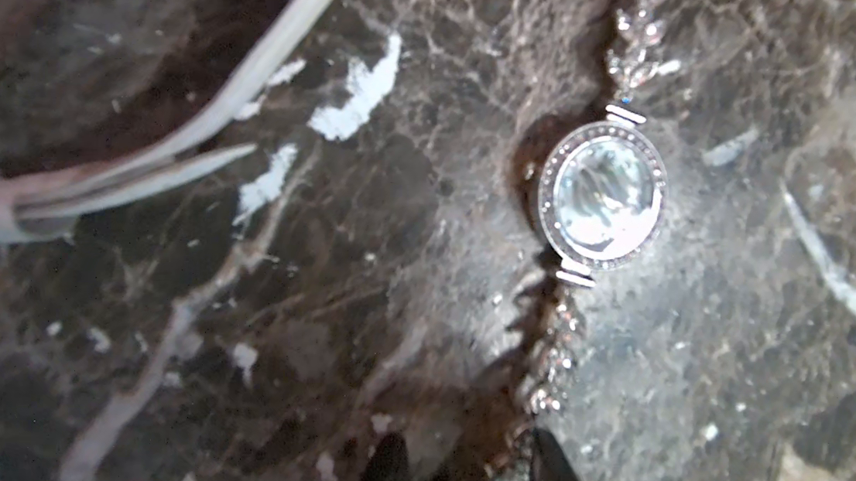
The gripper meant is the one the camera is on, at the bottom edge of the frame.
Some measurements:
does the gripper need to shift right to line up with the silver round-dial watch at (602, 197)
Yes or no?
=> Yes
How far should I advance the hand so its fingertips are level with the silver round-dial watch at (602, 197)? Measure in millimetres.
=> ~27 millimetres
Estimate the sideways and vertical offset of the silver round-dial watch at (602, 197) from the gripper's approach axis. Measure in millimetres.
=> Right 27 millimetres and up 36 millimetres
